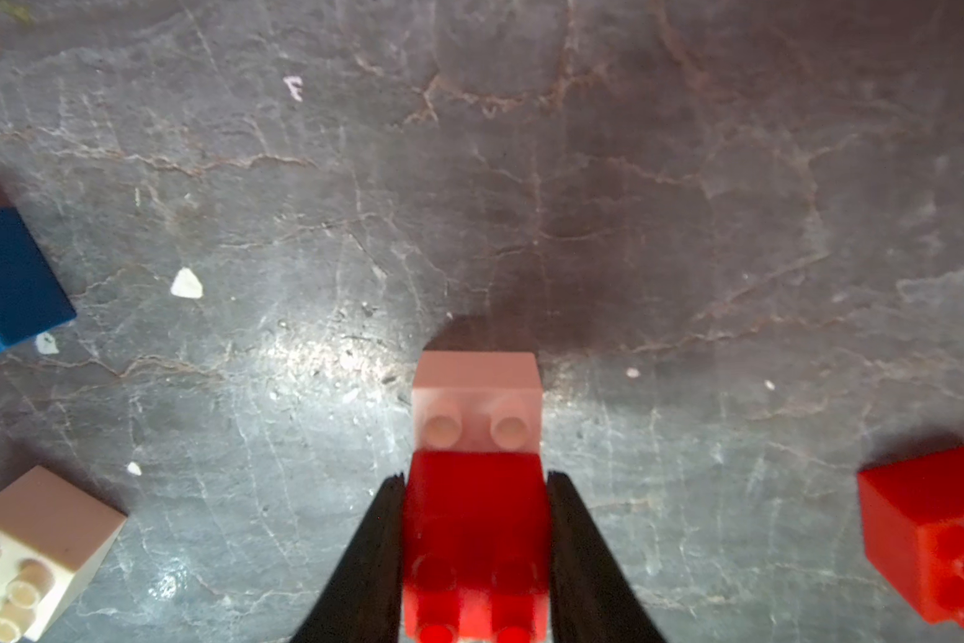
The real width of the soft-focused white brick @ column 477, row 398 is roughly 3.2 centimetres.
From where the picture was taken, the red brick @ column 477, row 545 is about 8.5 centimetres away.
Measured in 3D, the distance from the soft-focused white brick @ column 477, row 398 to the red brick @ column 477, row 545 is 2.8 centimetres.
